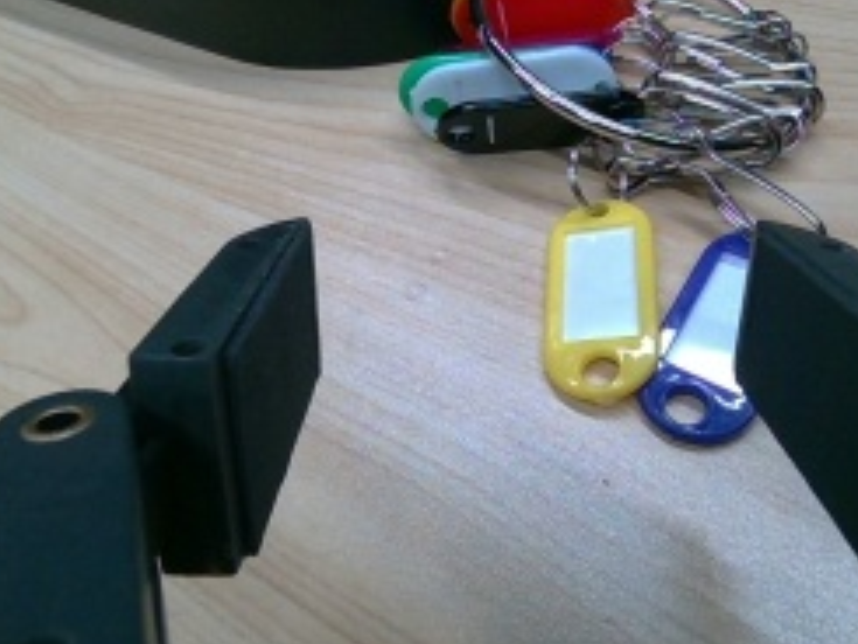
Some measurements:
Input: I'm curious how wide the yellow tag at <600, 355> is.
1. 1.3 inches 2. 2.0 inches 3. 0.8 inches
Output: 3.
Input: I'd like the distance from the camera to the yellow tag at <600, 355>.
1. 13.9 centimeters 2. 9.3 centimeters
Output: 1.
